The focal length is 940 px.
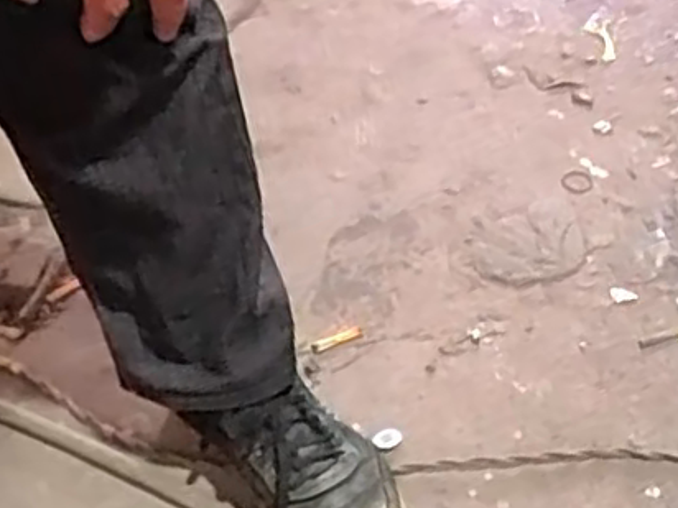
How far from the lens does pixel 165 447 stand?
80.9 centimetres

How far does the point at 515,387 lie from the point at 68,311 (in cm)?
42.3

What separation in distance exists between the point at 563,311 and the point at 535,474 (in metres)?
0.182

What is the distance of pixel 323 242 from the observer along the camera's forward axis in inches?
38.23

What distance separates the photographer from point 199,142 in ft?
2.089

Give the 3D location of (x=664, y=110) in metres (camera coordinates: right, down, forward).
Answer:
(0.374, -0.165, 1.058)

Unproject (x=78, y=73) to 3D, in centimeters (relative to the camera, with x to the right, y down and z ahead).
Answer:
(-14.3, -10.0, 57.9)

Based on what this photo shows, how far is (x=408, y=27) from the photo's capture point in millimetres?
1228

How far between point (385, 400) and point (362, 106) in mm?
420

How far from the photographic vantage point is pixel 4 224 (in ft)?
3.350

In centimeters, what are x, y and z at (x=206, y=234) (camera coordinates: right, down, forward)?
(-8.6, -1.2, 66.6)

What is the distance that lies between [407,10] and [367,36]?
7.3 centimetres

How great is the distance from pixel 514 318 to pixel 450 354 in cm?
7.1

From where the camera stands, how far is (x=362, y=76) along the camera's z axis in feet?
3.798

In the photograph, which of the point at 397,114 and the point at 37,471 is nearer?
the point at 37,471

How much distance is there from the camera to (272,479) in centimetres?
71.1

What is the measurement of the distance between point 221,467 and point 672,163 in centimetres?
58.0

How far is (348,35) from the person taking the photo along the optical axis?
1221 millimetres

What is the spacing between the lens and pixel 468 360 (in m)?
0.848
